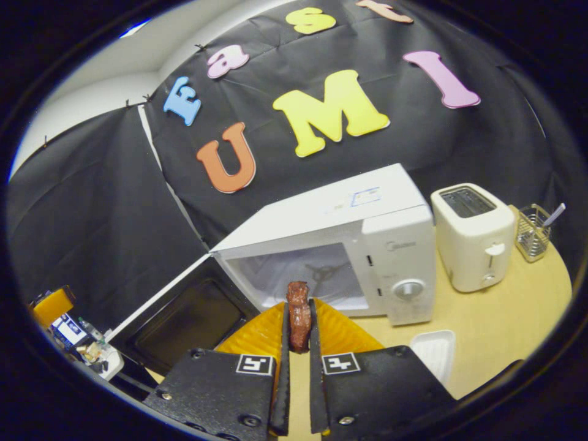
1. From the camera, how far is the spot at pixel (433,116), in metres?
Approx. 0.421 m
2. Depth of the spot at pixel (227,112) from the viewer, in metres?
Approx. 0.711 m
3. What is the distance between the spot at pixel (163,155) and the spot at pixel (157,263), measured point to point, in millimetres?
Approx. 736 mm
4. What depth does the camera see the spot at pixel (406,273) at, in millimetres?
Approx. 201 mm
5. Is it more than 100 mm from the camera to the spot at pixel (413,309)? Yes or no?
Yes
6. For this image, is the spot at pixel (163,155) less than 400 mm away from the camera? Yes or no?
No
